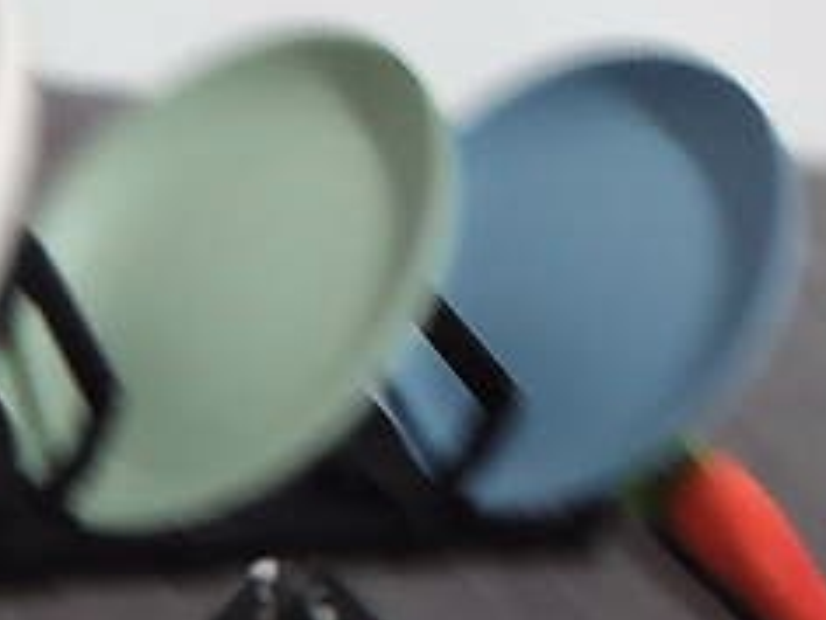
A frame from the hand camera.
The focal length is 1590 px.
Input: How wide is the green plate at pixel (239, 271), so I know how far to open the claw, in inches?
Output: About 7.3 in
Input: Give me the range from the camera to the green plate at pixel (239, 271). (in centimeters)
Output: About 56.9 cm
